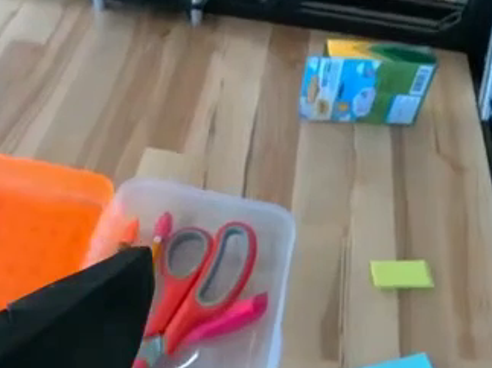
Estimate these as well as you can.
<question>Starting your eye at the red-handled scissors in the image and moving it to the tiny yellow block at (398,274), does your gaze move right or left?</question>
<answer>right</answer>
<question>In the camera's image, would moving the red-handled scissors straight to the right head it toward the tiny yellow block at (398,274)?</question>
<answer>yes</answer>
